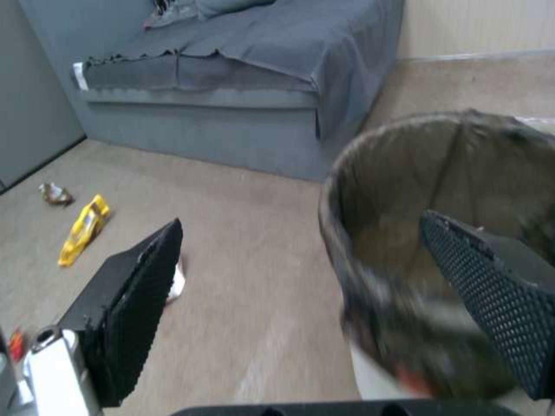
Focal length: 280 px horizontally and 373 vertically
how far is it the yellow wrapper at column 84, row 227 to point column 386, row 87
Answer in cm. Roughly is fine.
approx. 109 cm
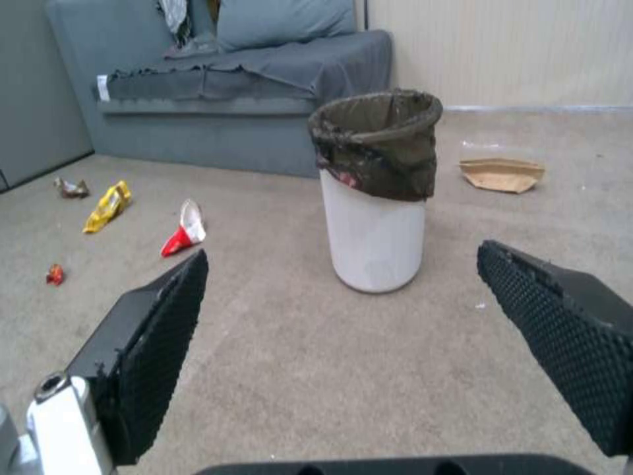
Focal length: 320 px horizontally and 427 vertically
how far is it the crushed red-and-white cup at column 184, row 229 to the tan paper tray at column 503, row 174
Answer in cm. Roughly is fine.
approx. 89 cm
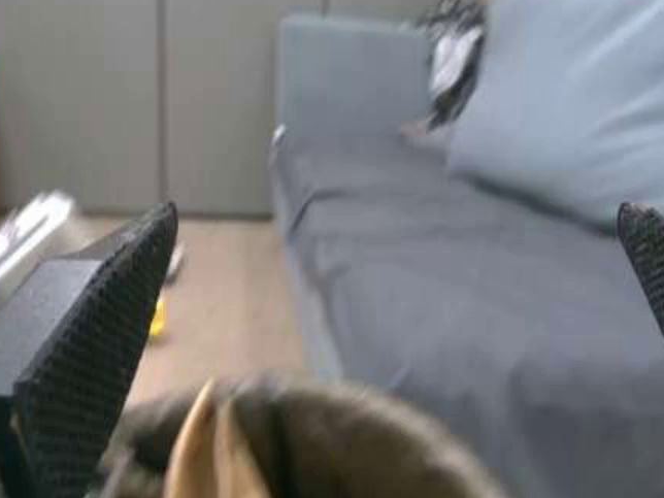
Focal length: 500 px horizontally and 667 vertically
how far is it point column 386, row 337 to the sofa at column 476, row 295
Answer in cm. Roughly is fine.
approx. 15 cm
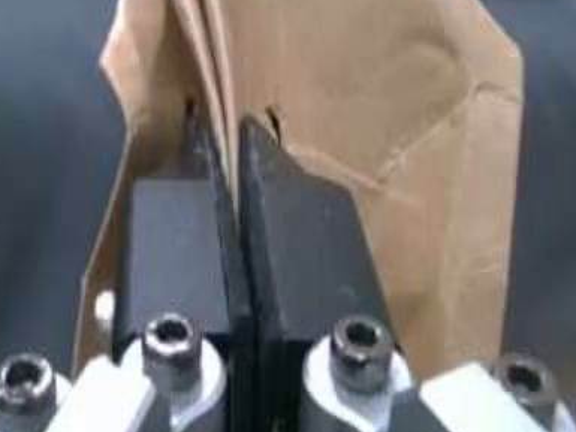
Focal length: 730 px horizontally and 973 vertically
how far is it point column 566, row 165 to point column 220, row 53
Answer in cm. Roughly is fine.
approx. 73 cm
